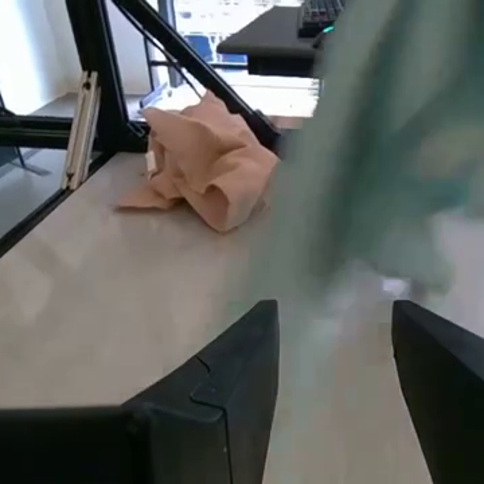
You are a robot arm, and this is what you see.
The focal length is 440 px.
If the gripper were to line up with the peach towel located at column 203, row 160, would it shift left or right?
left

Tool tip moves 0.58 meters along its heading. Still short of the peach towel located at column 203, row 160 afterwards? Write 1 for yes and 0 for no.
0

